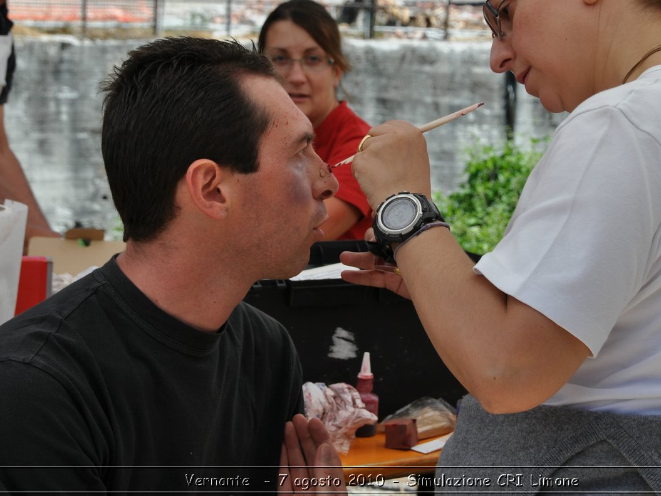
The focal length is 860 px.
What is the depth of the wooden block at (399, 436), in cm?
218.0
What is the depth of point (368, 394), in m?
2.232
